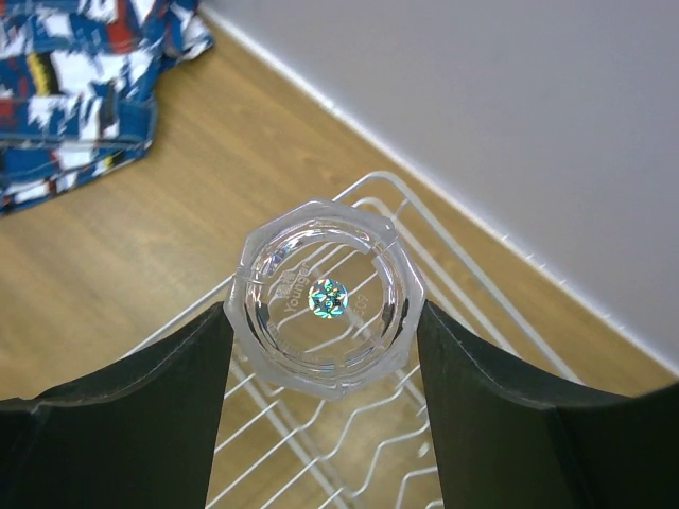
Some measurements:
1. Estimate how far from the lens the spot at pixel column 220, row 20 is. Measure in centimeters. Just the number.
49.1
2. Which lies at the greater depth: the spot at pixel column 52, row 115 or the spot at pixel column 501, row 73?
spot at pixel column 52, row 115
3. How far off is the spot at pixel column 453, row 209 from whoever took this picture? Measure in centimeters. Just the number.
45.6
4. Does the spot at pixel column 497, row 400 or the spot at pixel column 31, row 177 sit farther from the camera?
spot at pixel column 31, row 177
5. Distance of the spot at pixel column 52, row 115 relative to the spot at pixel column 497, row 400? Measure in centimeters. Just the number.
48.0
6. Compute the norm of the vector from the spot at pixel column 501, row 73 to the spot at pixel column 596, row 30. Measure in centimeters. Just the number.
7.2
